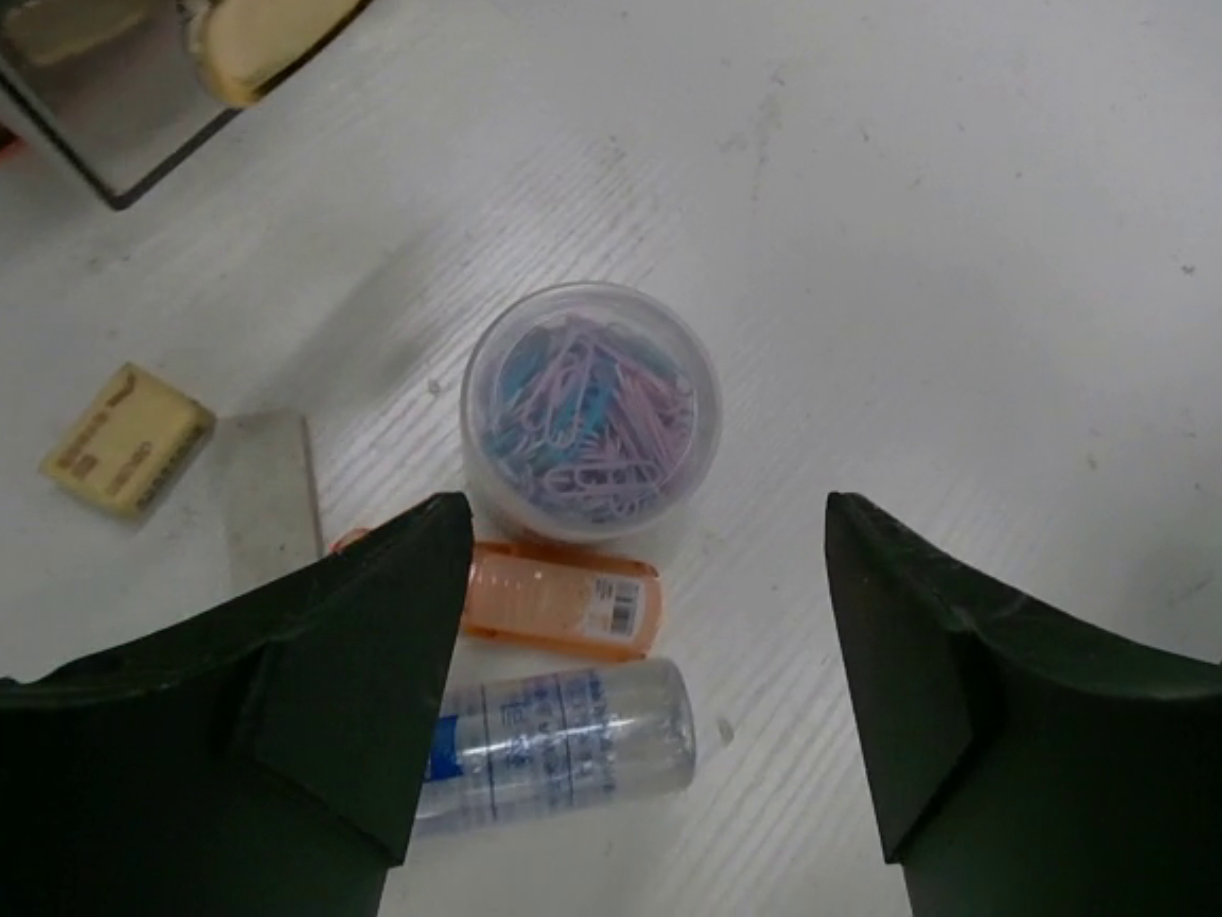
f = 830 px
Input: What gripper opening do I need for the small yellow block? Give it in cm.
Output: about 3.3 cm
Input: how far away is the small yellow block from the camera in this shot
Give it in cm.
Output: about 19.9 cm
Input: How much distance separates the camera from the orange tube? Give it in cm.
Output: about 21.4 cm
